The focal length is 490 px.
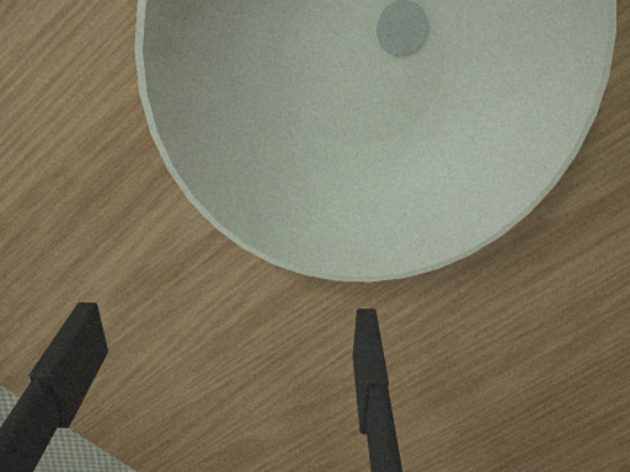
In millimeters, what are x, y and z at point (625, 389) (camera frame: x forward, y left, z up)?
(350, -222, -109)

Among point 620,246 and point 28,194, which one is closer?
point 28,194

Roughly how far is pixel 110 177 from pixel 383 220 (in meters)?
0.147

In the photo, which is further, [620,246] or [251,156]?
[620,246]

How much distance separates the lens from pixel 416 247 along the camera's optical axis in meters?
0.247

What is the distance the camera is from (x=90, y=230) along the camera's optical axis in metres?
0.277

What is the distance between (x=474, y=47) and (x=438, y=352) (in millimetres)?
193

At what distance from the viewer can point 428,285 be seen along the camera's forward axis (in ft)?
0.993

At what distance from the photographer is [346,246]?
250 millimetres

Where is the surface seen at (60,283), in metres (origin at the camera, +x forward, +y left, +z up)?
(0.293, 0.151, -0.028)

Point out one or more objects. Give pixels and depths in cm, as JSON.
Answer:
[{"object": "bowl", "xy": [369, 122], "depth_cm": 25.0}, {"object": "coin", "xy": [401, 27], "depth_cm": 22.7}]

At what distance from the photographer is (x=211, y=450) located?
1.198ft

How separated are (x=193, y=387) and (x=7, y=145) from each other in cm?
18.7

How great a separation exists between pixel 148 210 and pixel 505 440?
30.7 centimetres

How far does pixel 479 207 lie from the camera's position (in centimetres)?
24.2

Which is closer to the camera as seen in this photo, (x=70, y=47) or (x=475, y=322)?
(x=70, y=47)

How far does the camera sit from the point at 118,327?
309 millimetres

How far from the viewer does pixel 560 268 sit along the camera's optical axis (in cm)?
30.0
